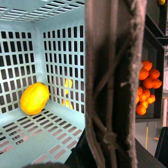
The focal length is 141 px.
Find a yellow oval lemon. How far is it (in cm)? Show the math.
Position in the image: (34, 98)
Opposite edges: (25, 113), (42, 83)
Apparent size = √((42 − 25)² + (113 − 83)²) = 34 px
Real size ≈ 7.6 cm
Depth = focal length × real size / apparent size = 141 × 7.6 / 34 = 31.5 cm
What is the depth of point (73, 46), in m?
0.274
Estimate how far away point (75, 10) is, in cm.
23.9
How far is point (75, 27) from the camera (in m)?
0.257
